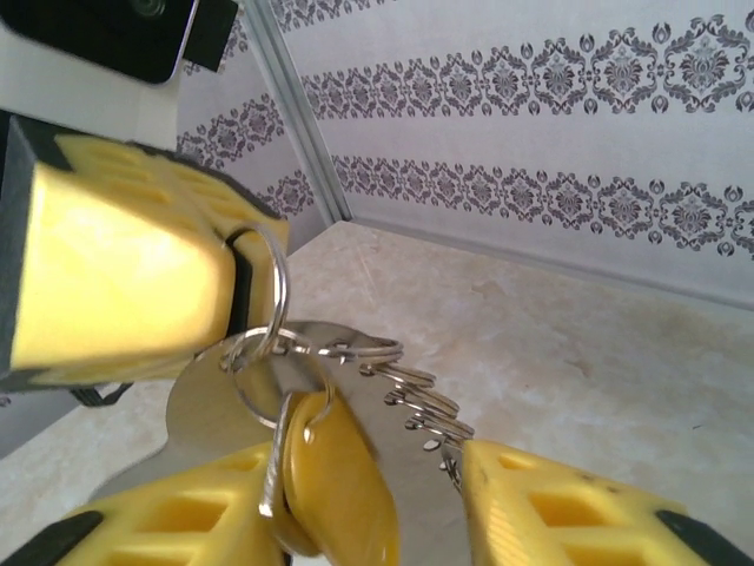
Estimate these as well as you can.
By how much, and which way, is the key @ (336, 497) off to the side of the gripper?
left 8 millimetres
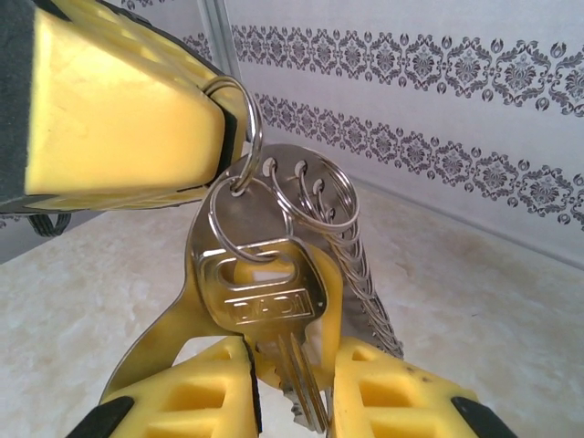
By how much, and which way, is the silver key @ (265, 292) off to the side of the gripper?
left 7 millimetres
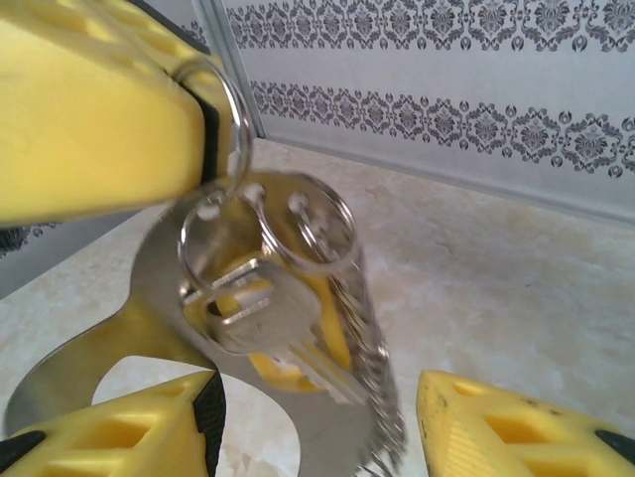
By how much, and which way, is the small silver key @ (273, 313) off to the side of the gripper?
left 9 millimetres
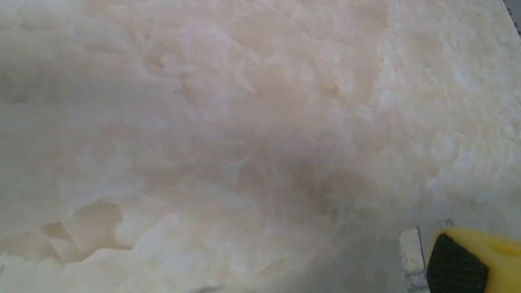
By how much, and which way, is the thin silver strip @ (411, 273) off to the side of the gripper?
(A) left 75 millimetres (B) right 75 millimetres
B
